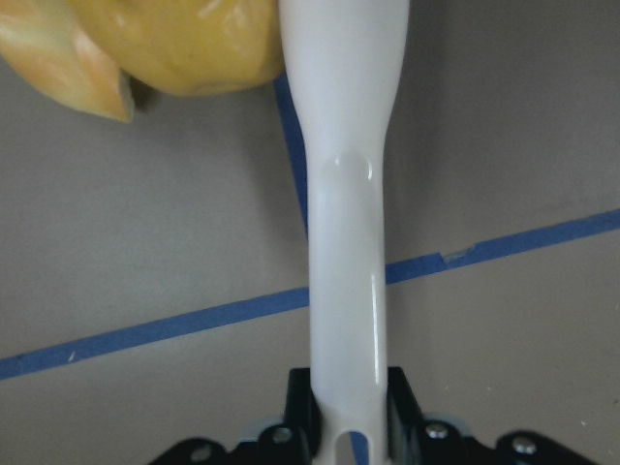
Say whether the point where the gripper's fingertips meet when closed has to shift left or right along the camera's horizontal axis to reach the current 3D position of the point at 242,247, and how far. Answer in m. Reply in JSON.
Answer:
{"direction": "left", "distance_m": 0.042}

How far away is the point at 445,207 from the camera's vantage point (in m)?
0.20

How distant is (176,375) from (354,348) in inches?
4.38

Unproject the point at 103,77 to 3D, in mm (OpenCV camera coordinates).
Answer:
(-73, -55, 157)

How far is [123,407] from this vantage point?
8.32 inches

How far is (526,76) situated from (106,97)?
6.66 inches

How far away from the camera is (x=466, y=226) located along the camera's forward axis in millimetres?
206

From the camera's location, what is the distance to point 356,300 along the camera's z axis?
136mm

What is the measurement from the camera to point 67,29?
0.15 meters

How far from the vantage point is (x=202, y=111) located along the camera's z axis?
0.590 feet

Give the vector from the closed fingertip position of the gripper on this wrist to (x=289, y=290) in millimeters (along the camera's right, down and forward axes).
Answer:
(-22, -32, 44)

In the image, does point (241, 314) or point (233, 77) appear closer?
point (233, 77)

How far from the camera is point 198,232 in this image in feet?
0.63

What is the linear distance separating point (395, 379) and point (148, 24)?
0.14 metres

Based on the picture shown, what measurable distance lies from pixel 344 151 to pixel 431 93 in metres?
0.07

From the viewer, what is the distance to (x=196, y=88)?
0.518 feet

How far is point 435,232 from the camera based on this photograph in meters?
0.20

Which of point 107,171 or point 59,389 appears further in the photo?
point 59,389

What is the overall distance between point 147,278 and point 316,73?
11.7cm

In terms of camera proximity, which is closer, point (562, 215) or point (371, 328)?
point (371, 328)

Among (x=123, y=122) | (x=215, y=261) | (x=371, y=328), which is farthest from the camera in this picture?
(x=215, y=261)

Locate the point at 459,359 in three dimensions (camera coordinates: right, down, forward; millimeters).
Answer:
(74, 63, 225)

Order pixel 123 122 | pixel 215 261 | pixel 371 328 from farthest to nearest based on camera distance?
pixel 215 261
pixel 123 122
pixel 371 328

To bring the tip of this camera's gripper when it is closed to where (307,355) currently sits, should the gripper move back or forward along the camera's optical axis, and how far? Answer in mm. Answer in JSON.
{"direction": "forward", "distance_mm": 55}

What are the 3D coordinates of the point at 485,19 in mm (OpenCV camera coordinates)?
(71, -87, 183)

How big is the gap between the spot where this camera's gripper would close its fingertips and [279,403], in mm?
71
